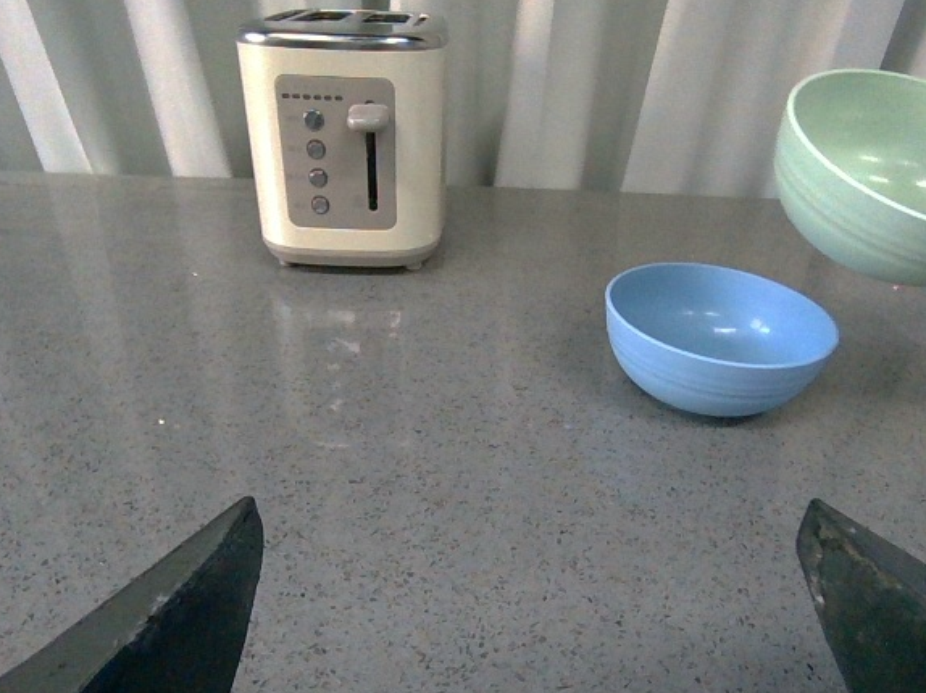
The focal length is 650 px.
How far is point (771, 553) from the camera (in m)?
0.295
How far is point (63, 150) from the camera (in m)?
0.753
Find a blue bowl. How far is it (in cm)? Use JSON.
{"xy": [717, 340], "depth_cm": 43.5}
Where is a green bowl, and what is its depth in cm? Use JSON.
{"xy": [863, 136], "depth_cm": 39.1}
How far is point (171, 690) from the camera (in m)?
0.075
